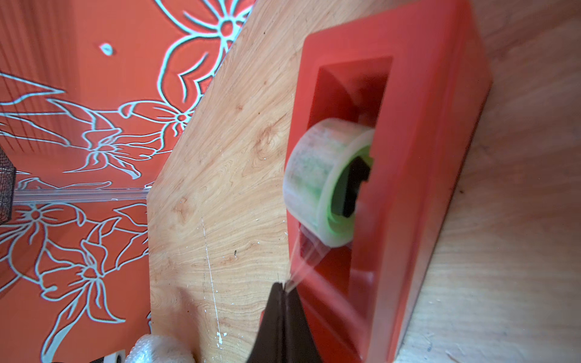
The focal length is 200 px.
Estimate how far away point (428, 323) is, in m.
0.108
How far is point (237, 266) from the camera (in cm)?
26.3
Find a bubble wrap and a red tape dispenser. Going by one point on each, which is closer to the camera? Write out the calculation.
Bubble wrap: pixel (156, 348), depth: about 33.7 cm
Red tape dispenser: pixel (394, 83), depth: about 6.4 cm
Compare the depths: 6.4 < 33.7
Answer: red tape dispenser
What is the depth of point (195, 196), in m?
0.388
